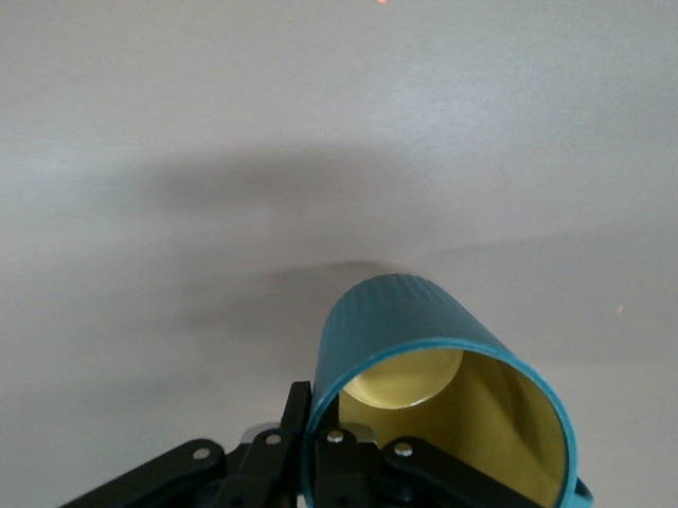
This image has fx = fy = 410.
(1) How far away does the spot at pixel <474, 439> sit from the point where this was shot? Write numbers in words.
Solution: one hundred seventy-six millimetres
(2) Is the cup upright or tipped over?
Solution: Tipped over
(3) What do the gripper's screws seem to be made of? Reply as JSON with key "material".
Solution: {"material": "metal"}
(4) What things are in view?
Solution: A blue cup with a yellow inside, a black gripper, a grey surface
